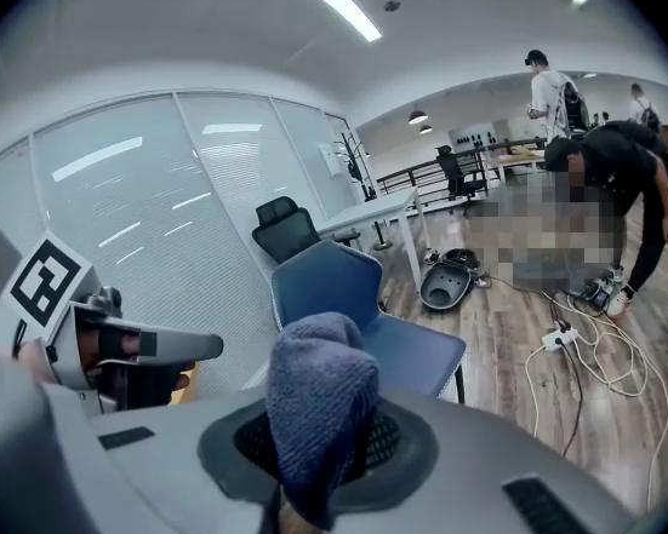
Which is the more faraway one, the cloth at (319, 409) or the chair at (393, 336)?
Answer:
In terms of distance to the camera, between the cloth at (319, 409) and the chair at (393, 336) the larger belongs to the chair.
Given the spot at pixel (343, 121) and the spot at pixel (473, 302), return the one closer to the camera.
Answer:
From the camera's viewpoint, the closer of the spot at pixel (343, 121) and the spot at pixel (473, 302) is the spot at pixel (473, 302).
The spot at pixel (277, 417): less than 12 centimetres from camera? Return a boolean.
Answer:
true
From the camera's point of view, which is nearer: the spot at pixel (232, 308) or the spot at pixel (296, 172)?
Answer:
From the camera's viewpoint, the closer of the spot at pixel (232, 308) and the spot at pixel (296, 172) is the spot at pixel (232, 308).
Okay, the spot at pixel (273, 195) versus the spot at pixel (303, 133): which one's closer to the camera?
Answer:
The nearer to the camera, of the spot at pixel (273, 195) and the spot at pixel (303, 133), is the spot at pixel (273, 195).
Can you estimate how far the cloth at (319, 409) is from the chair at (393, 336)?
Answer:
The vector from the chair at (393, 336) to the cloth at (319, 409) has a length of 64 centimetres.
